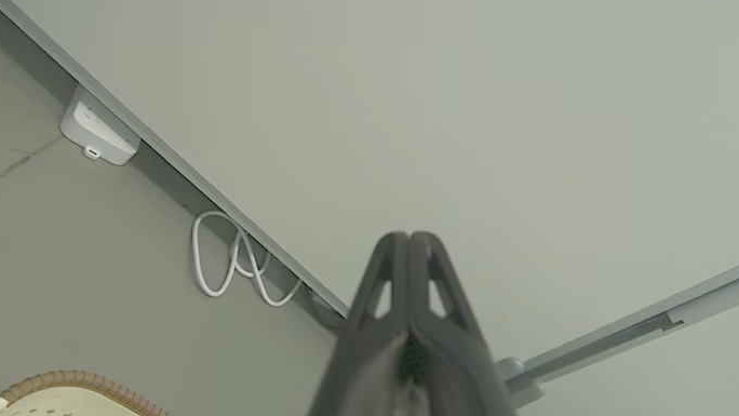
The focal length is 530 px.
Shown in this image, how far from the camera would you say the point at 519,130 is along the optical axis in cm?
67.7

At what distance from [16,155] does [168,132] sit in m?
0.17

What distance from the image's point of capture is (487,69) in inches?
25.20

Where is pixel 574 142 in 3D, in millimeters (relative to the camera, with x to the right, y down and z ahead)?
(273, -89, 678)

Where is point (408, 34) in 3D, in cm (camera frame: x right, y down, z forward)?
(4.8, -20.9, 63.0)

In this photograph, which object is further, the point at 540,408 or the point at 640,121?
the point at 540,408

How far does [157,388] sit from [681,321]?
2.580ft

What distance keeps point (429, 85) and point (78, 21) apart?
44.0 centimetres

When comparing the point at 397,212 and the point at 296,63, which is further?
the point at 397,212

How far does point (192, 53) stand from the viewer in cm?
68.2

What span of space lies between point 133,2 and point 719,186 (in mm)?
797

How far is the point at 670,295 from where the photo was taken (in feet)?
2.61

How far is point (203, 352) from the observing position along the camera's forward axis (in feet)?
2.39

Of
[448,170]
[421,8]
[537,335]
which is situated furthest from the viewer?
[537,335]

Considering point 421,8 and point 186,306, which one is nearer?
point 421,8

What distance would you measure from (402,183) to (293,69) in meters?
0.21

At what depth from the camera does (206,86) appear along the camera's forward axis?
70.4 centimetres

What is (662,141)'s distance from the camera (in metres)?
0.66

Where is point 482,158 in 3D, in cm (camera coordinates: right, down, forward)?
(15.5, -6.9, 70.7)

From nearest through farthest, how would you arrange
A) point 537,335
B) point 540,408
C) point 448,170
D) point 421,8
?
point 421,8 → point 448,170 → point 537,335 → point 540,408

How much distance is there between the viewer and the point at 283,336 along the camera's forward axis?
858 millimetres

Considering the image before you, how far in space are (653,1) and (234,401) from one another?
2.378ft

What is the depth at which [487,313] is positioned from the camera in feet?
2.82
